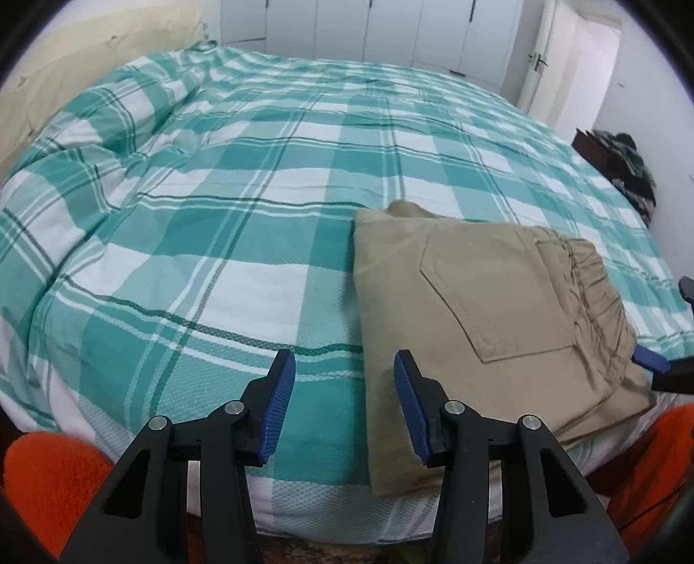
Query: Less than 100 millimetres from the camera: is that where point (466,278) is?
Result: No
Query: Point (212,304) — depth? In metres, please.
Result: 0.194 metres, roughly.
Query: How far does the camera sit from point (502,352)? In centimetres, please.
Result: The camera is 13.5 centimetres from point (502,352).
